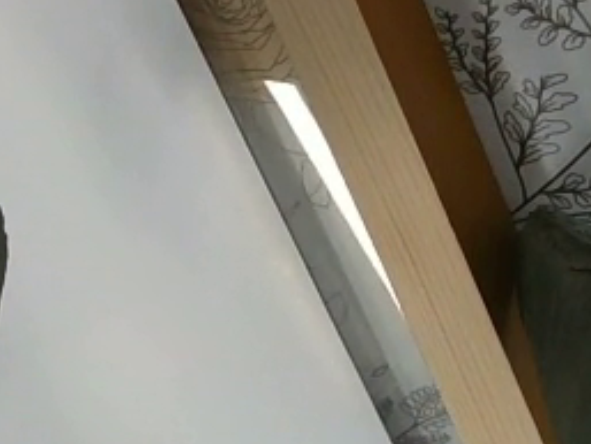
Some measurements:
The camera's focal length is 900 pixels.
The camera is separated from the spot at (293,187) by 0.177 m.
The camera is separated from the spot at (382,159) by 0.135 m.
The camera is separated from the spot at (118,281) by 0.217 m.
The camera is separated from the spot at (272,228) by 0.185 m.
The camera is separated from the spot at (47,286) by 0.232 m.
